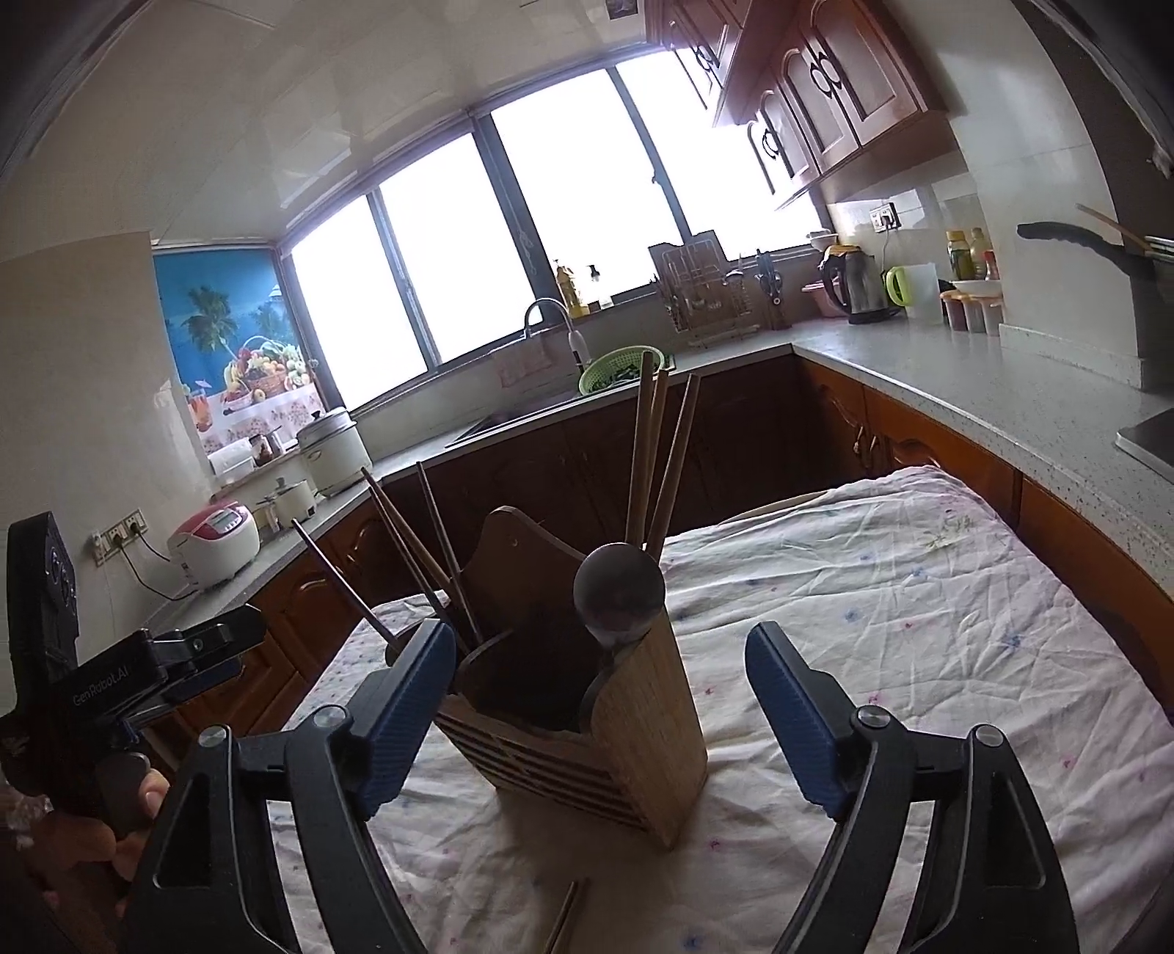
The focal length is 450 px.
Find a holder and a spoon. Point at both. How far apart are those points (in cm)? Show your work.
Holder: pixel (588, 718), depth ≈ 14.7 cm
Spoon: pixel (618, 586), depth ≈ 16.1 cm
Gap in the image plane ≈ 4.7 cm
Depth gap = 16.1 - 14.7 = 1.4 cm
Straight-line distance = sqrt(gap in the image plane^2 + depth gap^2) = sqrt(4.7^2 + 1.4^2) = 4.9 cm
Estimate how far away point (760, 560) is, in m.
0.41
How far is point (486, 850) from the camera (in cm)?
21.9
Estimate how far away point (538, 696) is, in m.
0.20
